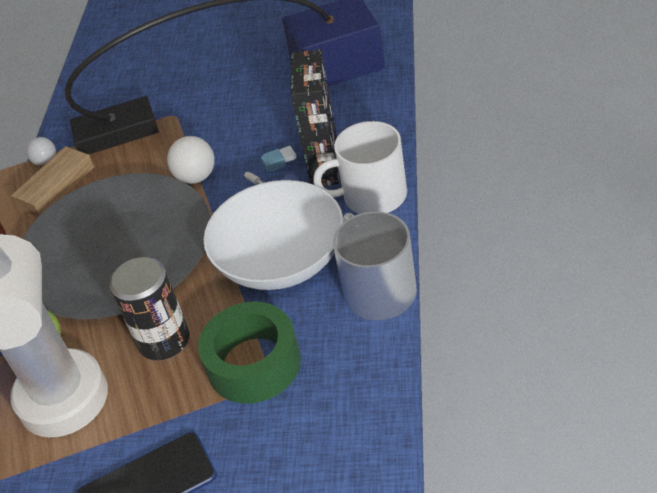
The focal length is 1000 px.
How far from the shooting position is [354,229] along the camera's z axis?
1.211 m

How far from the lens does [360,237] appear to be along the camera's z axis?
4.021ft

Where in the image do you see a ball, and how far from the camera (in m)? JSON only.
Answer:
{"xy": [40, 150], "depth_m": 1.479}

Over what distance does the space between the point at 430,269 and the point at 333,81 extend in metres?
0.848

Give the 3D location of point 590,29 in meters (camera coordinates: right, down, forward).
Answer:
(0.745, -0.617, 2.830)

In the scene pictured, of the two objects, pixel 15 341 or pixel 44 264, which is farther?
pixel 44 264

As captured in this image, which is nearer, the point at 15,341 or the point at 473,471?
the point at 15,341

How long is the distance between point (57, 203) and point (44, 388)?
365mm

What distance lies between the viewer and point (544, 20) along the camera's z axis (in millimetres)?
2890

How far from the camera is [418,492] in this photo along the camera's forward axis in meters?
1.040

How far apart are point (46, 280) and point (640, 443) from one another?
3.880 ft

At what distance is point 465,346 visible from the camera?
2.128 metres

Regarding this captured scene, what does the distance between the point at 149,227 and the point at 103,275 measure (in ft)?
0.324

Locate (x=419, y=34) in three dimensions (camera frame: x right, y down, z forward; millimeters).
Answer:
(267, -626, 2937)

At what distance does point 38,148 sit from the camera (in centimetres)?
147.9

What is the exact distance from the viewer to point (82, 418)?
3.767 ft

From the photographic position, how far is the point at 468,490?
189.3 cm

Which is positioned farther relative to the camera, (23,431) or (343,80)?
(343,80)
